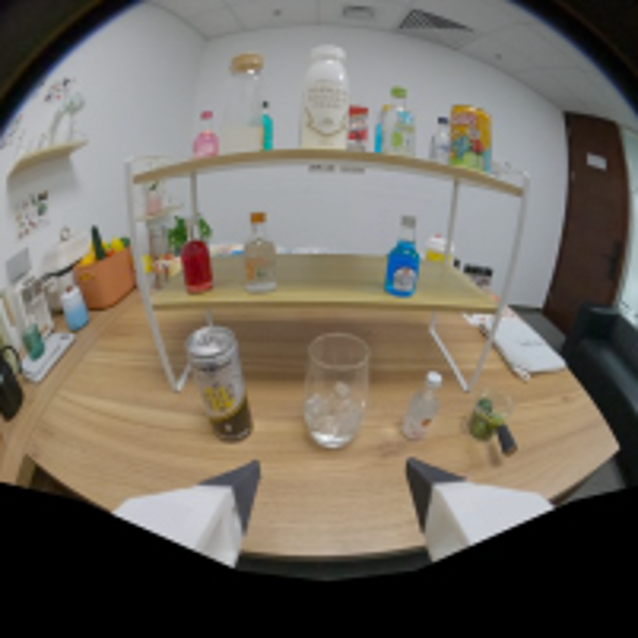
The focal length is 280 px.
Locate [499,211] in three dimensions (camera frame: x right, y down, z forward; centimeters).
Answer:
(157.3, -97.5, 191.6)

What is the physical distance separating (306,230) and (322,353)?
74.82 inches

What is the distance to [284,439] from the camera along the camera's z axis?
0.33 meters

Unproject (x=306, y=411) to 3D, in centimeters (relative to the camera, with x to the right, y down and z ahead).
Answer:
(-1.5, 10.4, 30.3)

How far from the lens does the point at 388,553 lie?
0.20 metres

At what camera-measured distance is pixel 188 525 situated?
6.2 cm

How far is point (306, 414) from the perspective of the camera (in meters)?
0.30

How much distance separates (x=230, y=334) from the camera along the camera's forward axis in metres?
0.28

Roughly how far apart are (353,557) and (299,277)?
13.99 inches

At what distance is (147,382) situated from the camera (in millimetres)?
404

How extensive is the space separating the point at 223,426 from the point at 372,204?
199.8 cm

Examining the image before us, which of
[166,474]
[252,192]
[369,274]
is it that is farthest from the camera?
[252,192]

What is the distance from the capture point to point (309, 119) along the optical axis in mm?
234

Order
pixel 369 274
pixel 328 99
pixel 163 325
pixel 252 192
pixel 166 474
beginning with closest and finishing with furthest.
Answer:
pixel 328 99
pixel 166 474
pixel 369 274
pixel 163 325
pixel 252 192

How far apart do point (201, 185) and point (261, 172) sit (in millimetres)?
493

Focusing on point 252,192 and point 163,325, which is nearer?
point 163,325

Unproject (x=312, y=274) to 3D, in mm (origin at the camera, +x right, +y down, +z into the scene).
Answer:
(-9, -64, 396)

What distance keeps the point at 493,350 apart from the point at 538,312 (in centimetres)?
279.6

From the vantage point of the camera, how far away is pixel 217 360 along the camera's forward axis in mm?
256

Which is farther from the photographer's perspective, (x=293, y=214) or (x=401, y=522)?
(x=293, y=214)

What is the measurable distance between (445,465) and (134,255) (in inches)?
18.26

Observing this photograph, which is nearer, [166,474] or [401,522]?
[401,522]

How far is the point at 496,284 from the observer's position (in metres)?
2.26
